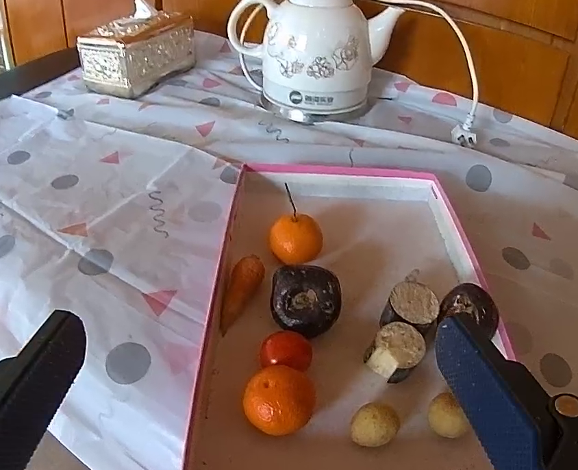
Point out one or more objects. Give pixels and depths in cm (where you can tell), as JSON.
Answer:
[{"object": "small red fruit", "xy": [285, 351], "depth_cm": 24.0}, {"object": "carrot", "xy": [241, 286], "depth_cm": 28.7}, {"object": "pink-rimmed tray", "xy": [236, 233]}, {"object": "kettle", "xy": [318, 48], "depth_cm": 47.0}]

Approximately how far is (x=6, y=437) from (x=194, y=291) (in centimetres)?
23.9

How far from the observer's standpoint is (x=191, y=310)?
28.8 cm

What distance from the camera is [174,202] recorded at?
1.260 ft

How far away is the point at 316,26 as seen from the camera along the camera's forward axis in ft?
1.520

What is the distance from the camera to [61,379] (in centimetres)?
9.0

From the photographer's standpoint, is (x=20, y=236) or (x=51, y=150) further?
(x=51, y=150)

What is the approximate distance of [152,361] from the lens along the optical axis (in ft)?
0.830

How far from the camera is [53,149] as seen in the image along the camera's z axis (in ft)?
1.483

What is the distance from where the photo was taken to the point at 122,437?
0.744ft

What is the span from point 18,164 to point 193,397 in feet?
1.267

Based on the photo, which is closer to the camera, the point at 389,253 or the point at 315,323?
the point at 315,323

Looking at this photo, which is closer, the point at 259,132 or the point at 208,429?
the point at 208,429

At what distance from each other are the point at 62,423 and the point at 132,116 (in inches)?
16.07

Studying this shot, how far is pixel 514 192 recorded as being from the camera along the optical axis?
420 millimetres

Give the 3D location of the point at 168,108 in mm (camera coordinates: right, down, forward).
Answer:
(-159, -166, 526)

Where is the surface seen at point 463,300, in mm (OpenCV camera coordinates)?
(113, 44, 256)

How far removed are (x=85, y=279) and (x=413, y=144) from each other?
364 millimetres
